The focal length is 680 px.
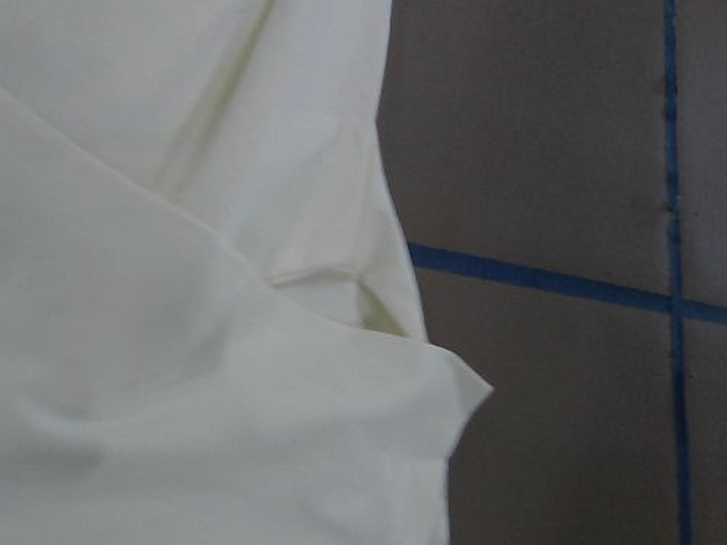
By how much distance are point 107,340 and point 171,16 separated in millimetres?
121

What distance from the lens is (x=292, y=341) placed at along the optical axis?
25.1 centimetres

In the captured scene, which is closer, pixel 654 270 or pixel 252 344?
pixel 252 344

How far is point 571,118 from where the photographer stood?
35.7 cm

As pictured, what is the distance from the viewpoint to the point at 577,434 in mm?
333

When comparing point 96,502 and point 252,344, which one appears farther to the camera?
point 252,344

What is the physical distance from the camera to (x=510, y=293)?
1.050 ft

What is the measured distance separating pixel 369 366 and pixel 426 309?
43 millimetres

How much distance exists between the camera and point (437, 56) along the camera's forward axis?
313mm

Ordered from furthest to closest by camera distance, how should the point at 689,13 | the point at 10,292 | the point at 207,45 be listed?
the point at 689,13 → the point at 207,45 → the point at 10,292

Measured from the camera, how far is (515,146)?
1.091 feet

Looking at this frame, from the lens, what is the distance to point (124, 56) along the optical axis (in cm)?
23.4

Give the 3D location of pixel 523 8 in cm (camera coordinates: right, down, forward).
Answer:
(8.2, -13.6, 34.7)

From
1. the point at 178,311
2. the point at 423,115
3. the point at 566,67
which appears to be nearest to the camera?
the point at 178,311

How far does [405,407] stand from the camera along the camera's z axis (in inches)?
10.58

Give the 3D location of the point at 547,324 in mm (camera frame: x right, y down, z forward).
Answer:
(88, 25, 330)

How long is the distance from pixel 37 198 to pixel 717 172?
1.265ft

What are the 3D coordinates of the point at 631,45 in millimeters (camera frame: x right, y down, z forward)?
(154, -130, 391)

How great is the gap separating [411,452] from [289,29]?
0.173 metres

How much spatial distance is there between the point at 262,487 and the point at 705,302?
0.947 feet

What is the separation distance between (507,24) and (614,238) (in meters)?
0.125

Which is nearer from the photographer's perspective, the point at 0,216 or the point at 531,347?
the point at 0,216

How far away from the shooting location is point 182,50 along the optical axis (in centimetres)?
24.6
